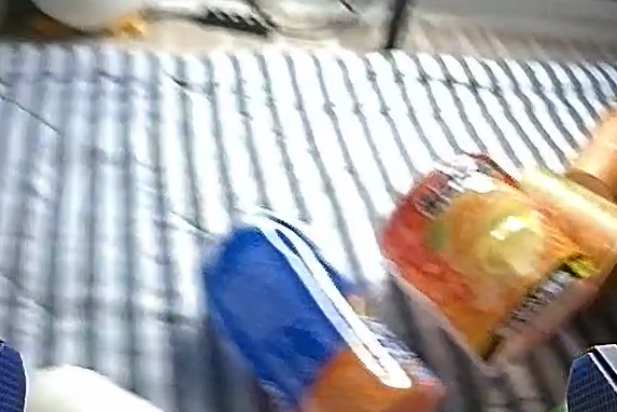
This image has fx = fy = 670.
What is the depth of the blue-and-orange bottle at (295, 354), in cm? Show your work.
True size ≈ 5.5 cm
Endpoints: (262, 385), (351, 304)
Apparent size = sqrt((351 - 262)^2 + (385 - 304)^2) = 120 px
Depth = focal length * true size / apparent size = 670 * 5.5 / 120 = 30.7 cm
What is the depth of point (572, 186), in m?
0.389
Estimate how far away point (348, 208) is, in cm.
43.0
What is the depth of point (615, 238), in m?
0.343
